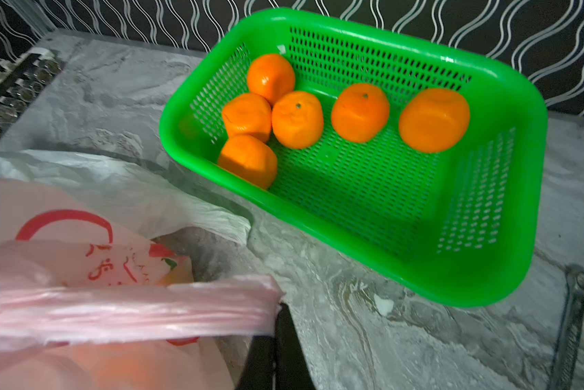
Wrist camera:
the green perforated basket at pixel (434, 218) camera distance	11 inches
the green perforated basket at pixel (434, 218) estimated length	15 inches
